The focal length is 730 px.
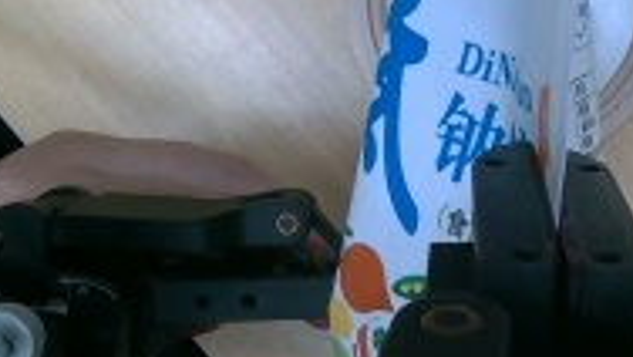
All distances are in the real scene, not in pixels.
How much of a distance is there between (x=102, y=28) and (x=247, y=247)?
0.549ft

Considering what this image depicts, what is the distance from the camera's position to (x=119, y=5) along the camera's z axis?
30.2 centimetres

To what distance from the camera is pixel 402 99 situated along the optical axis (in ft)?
0.391

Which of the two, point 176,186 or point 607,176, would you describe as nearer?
point 607,176

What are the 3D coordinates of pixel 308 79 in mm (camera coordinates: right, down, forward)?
(-2, -37, 280)

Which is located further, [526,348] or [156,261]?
[156,261]

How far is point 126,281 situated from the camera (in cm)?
17.2

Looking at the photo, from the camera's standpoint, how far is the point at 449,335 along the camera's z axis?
6.9 centimetres

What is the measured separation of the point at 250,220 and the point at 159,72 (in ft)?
0.487

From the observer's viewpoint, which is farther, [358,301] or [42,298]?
[42,298]

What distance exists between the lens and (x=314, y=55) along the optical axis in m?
0.278

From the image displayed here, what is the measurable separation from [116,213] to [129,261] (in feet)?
0.038

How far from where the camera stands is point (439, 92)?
11.6 centimetres

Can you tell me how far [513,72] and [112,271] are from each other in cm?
10.2

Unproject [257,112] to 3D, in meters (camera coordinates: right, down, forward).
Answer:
(-0.021, -0.025, 0.287)

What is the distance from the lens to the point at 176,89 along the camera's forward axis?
11.71 inches

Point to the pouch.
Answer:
(469,31)

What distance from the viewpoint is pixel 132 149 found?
0.725 ft
